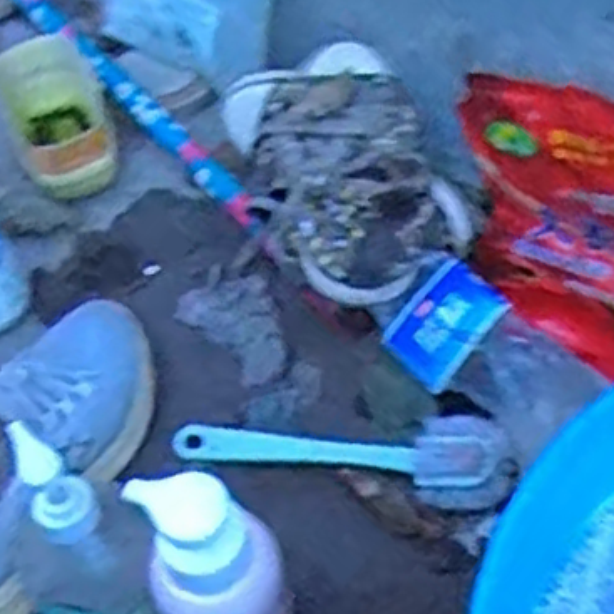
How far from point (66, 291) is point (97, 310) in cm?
7.7

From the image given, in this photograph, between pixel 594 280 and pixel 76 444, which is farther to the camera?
pixel 594 280

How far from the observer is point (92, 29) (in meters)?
0.940

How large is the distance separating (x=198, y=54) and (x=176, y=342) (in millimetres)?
286

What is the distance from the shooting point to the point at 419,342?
2.179 ft

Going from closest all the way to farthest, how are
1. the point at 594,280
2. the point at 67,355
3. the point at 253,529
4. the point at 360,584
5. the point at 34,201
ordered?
the point at 253,529 < the point at 360,584 < the point at 67,355 < the point at 594,280 < the point at 34,201

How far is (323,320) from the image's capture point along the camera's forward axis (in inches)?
29.51

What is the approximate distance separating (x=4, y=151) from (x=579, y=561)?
0.598 m

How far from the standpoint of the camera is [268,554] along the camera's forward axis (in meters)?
0.533

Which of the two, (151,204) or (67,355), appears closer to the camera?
(67,355)

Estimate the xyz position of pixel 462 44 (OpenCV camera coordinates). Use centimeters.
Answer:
(11.0, -18.6, 73.5)

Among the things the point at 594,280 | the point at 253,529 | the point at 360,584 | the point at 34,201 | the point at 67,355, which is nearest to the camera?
the point at 253,529

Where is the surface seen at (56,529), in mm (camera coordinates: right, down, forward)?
(-129, 114, 542)

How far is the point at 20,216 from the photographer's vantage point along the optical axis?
0.836 m

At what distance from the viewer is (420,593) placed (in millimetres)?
614

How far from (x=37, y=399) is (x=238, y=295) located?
180mm

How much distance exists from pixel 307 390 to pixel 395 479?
99 millimetres

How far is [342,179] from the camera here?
0.666m

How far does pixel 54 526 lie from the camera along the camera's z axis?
540mm

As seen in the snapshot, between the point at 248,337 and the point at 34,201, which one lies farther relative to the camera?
the point at 34,201

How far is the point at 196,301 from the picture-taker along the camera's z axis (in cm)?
76.6

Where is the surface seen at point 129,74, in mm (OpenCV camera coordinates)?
(-156, -204, 917)

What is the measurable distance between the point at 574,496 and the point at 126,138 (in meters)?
0.521
